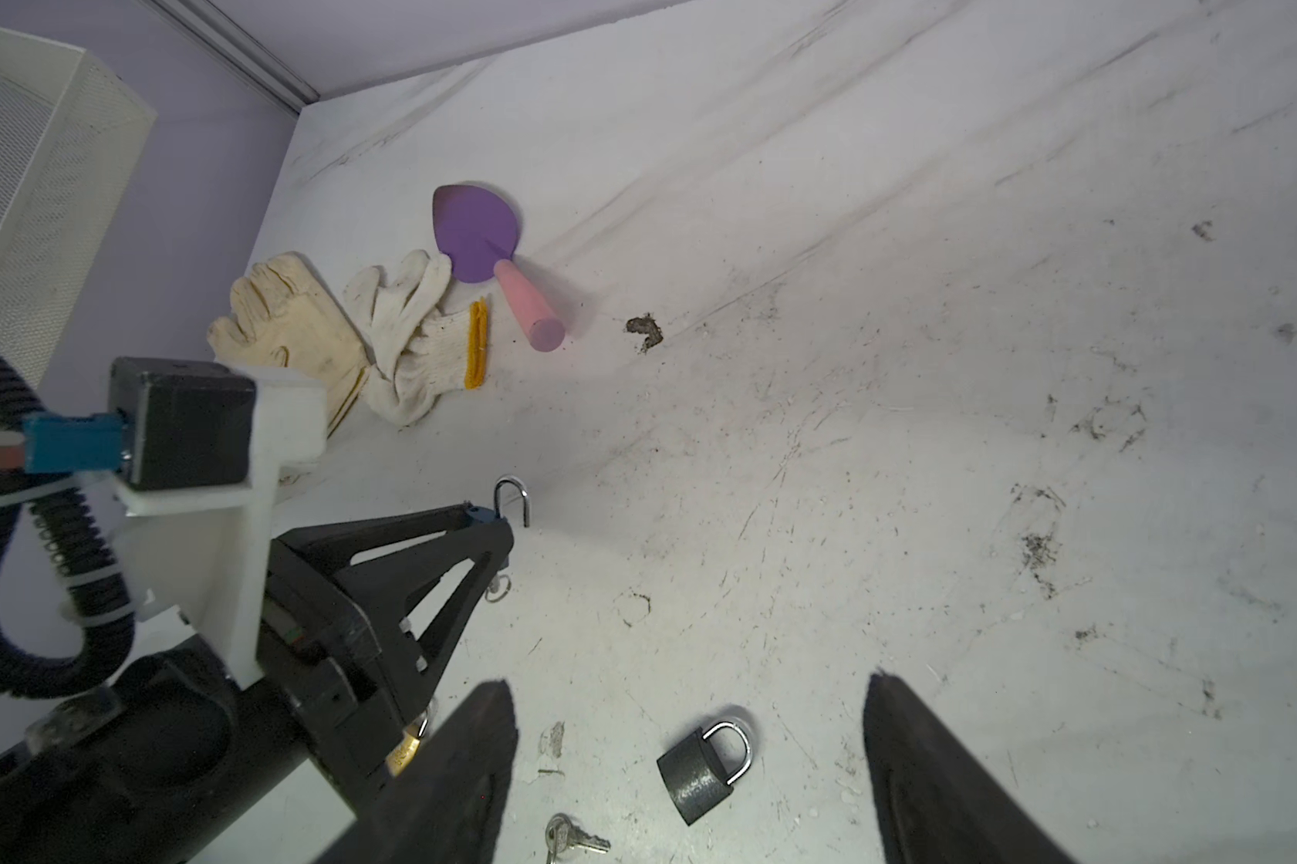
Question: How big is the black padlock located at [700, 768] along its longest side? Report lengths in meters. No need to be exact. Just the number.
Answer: 0.05

